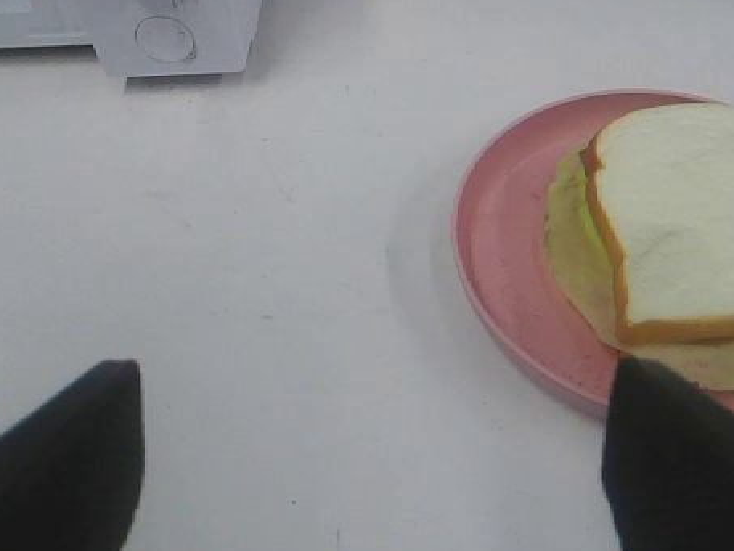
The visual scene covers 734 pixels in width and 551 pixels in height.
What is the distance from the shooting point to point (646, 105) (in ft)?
1.510

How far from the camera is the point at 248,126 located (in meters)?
0.508

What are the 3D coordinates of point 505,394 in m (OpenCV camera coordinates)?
(0.066, 0.057, 0.391)

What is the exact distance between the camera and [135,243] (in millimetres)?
458

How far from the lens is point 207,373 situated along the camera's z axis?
407mm

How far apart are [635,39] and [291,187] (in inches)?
10.25

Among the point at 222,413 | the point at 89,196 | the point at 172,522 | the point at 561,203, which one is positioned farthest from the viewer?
the point at 89,196

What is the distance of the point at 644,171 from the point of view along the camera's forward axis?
39.8 centimetres

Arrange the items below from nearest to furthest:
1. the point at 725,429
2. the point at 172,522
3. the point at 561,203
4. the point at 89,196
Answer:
the point at 725,429 < the point at 172,522 < the point at 561,203 < the point at 89,196

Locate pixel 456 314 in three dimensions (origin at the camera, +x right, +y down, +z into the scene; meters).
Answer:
(0.047, 0.020, 0.418)

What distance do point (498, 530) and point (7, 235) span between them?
31.6cm

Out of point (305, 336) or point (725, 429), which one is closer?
point (725, 429)

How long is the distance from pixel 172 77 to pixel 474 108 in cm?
20.6

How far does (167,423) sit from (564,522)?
0.614ft

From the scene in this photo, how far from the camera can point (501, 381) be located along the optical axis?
39.5 cm

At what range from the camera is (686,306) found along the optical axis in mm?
357

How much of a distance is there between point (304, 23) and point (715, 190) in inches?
12.27

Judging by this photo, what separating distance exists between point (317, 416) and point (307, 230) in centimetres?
11.4

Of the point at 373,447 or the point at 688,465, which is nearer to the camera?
the point at 688,465

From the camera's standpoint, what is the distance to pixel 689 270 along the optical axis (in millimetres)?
366

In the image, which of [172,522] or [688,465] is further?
[172,522]

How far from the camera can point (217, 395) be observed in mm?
400

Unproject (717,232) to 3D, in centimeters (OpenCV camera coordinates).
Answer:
(16.4, -2.0, 37.6)
